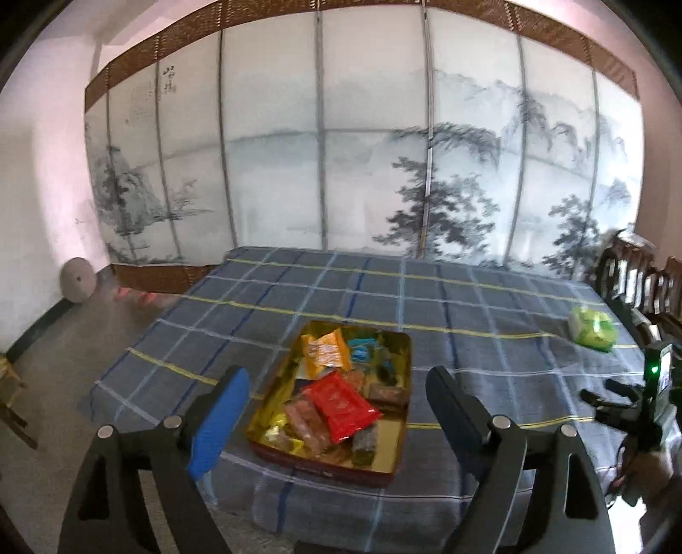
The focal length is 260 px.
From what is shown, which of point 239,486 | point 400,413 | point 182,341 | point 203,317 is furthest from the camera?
point 203,317

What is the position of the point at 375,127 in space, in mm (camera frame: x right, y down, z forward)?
(171, -725, 967)

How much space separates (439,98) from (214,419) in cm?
127.0

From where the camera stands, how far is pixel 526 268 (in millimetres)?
1166

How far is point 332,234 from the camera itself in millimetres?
1298

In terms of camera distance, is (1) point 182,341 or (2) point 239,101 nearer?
(1) point 182,341

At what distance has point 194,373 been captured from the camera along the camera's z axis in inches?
15.40

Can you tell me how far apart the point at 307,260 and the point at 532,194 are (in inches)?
45.50

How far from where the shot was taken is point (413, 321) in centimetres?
51.4

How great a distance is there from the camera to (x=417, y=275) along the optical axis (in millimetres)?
687

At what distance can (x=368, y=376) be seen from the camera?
39.7 cm

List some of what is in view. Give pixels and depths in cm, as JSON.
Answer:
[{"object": "snack tin", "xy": [396, 451], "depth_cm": 28.0}]

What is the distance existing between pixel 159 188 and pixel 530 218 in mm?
2119

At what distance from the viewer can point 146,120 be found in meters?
1.011

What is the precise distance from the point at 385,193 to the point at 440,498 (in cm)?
114.1

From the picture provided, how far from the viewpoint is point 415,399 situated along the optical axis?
0.353 meters

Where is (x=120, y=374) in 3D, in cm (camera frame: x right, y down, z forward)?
(-42.0, 15.6, 36.4)

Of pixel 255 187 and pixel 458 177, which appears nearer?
pixel 458 177
